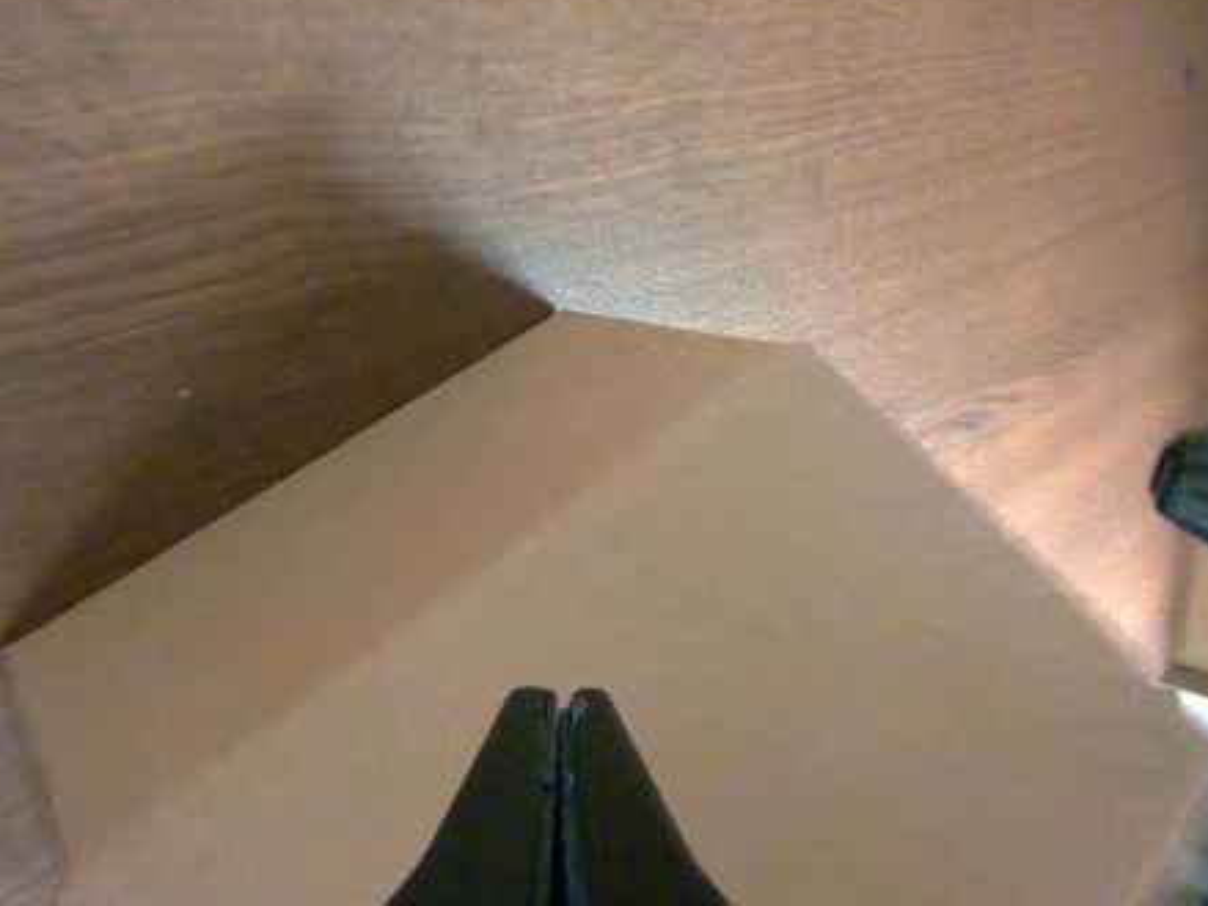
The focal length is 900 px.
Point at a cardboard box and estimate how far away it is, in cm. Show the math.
Location: (639, 519)
Edges: (75, 609), (1074, 609)
Span in pixels = 1074 - 75 = 999 px
Physical span ≈ 23.2 cm
Distance = focal length · physical span / span in pixels = 900 · 23.2 / 999 = 20.9 cm
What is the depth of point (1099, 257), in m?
0.578
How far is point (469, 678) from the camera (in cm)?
17.1
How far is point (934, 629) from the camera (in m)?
0.177
